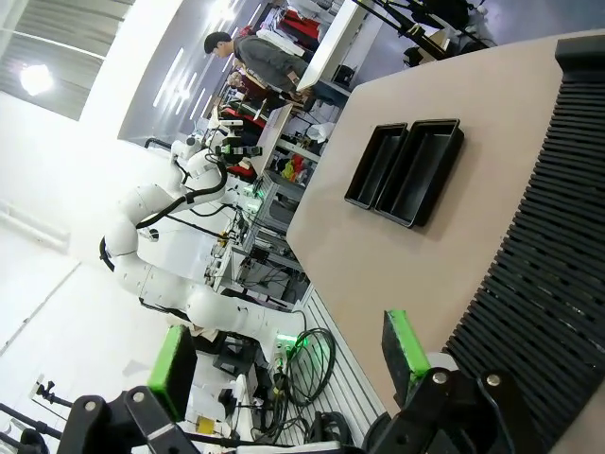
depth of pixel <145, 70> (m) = 3.46
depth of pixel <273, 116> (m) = 3.04
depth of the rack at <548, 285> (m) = 0.26
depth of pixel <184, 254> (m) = 2.68
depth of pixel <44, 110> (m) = 3.18
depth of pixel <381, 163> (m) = 0.73
